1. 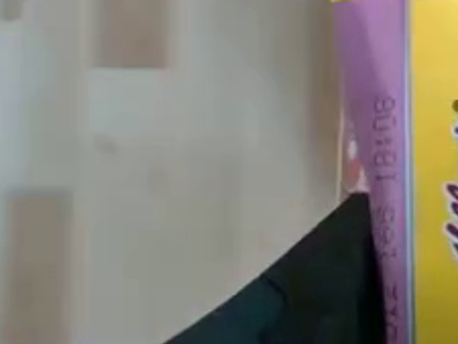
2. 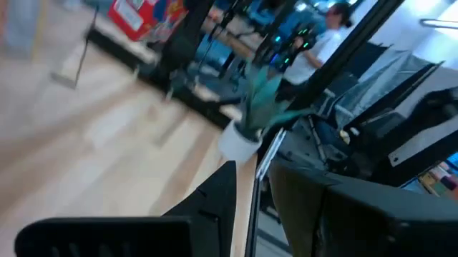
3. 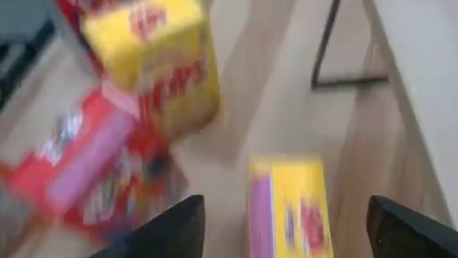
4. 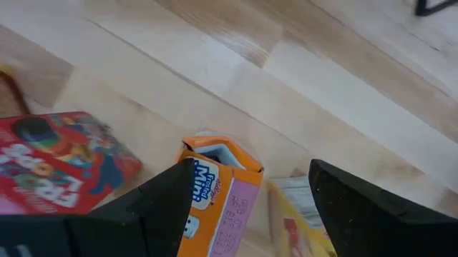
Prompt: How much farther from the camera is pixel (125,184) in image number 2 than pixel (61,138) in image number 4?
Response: 23 cm.

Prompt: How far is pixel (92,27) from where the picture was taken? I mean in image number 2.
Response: Approx. 74 cm.

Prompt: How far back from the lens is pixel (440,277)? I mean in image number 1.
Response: Approx. 8 cm.

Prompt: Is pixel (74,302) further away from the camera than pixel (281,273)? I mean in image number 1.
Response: Yes.

